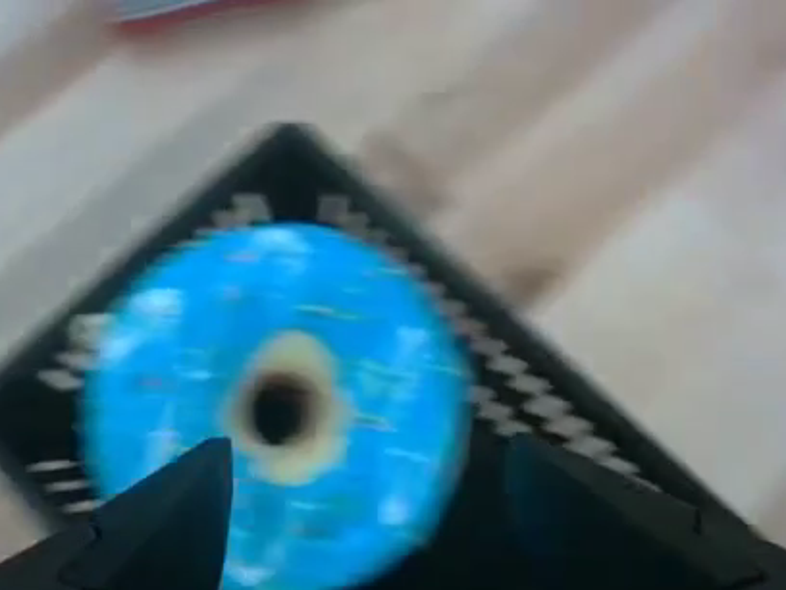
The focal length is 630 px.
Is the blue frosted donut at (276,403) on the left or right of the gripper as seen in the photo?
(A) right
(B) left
(B)
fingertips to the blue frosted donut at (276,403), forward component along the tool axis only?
1 inch
